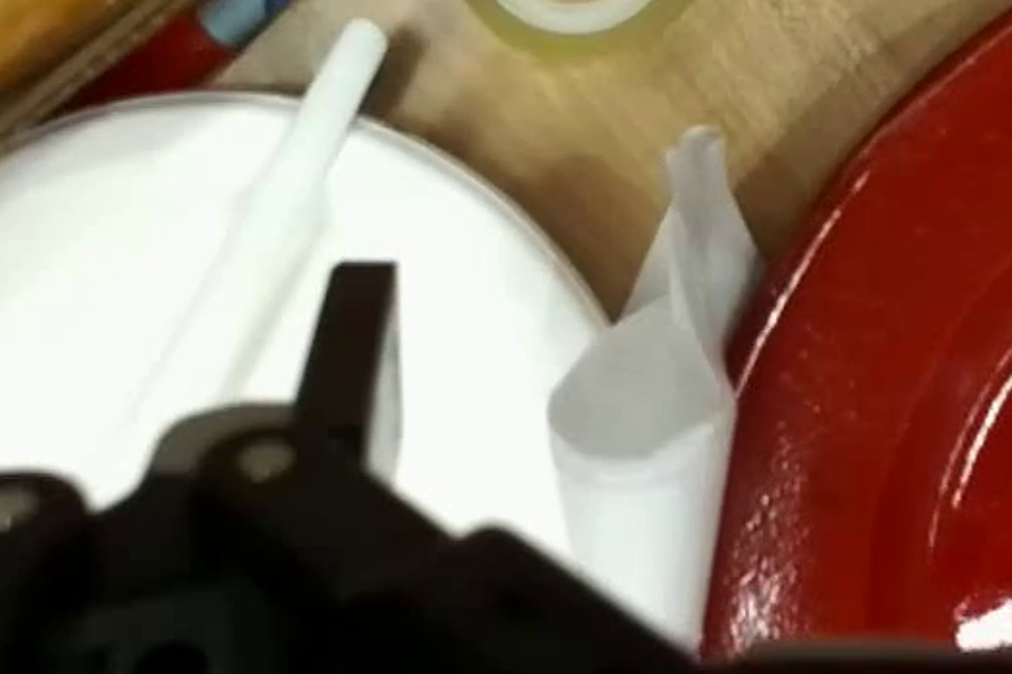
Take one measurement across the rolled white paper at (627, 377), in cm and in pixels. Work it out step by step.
Actual size ≈ 2.5 cm
Edge pixels: (568, 369), (735, 393)
Size in the image = √((735 - 568)² + (393 - 369)²) = 169 px
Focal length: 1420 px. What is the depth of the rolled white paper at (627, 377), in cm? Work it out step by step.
Depth = focal length · actual size / size in the image = 1420 · 2.5 / 169 = 21.0 cm
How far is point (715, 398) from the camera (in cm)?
20.1
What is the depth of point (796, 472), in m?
0.244
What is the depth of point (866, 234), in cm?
23.8
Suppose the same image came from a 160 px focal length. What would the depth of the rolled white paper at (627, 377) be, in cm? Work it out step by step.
Depth = focal length · actual size / size in the image = 160 · 2.5 / 169 = 2.4 cm
